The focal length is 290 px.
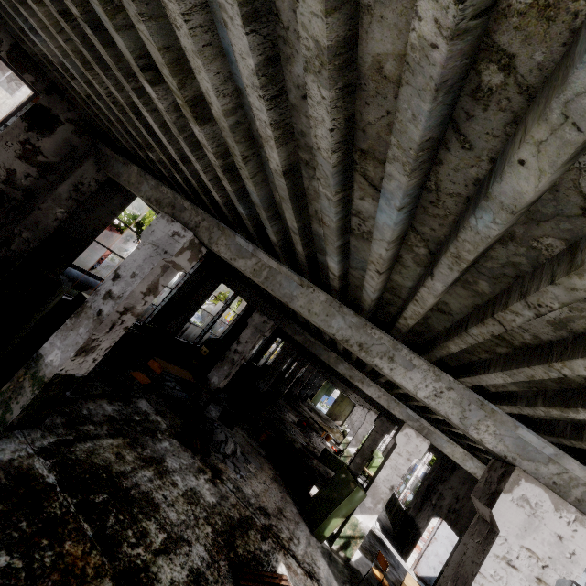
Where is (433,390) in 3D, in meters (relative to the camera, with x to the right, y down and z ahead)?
(1.70, 1.18, 3.54)

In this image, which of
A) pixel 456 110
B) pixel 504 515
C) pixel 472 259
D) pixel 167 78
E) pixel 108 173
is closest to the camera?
pixel 456 110

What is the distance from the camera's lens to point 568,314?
189cm

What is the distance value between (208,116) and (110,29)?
0.92m

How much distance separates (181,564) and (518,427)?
16.3 feet

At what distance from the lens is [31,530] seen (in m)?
3.36

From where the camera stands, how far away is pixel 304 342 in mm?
10070

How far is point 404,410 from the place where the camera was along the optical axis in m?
8.83

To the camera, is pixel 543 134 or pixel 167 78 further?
pixel 167 78

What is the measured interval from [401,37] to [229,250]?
12.4 feet

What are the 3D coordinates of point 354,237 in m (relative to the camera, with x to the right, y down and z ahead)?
(0.62, -0.55, 2.93)

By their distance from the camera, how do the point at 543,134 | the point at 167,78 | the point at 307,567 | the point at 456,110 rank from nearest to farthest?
the point at 543,134
the point at 456,110
the point at 167,78
the point at 307,567

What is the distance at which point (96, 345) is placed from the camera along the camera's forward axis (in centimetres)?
468

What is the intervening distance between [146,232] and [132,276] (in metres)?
0.82

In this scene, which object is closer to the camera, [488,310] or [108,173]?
[488,310]

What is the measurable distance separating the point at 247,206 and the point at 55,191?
4.44 meters

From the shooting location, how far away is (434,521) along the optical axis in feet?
37.4

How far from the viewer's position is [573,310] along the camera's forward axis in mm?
1839

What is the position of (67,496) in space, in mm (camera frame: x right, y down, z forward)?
(-3096, 2795, 4020)

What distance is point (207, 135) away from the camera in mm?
2900

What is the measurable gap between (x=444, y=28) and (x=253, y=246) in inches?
145

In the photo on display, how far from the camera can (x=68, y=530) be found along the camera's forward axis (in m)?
3.64
